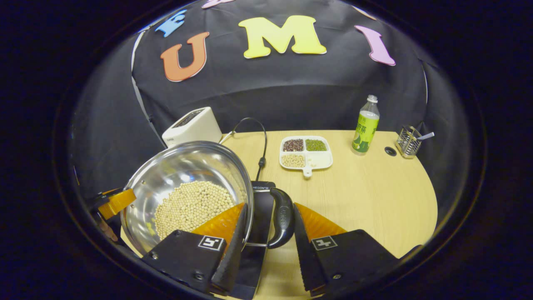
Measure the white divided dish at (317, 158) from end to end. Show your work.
Physical span: about 16.3 cm
Opposite edges: (279, 156), (332, 156)
Span in pixels = 332 - 279 = 53 px
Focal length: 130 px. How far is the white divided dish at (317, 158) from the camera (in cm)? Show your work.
Distance from the camera = focal length * physical span / span in pixels = 130 * 16.3 / 53 = 40.0 cm
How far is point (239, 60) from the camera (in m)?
0.443
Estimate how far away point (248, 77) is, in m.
0.499
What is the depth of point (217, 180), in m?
0.233
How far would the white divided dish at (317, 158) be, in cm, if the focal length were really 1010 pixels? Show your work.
Distance from the camera = focal length * physical span / span in pixels = 1010 * 16.3 / 53 = 310.6 cm
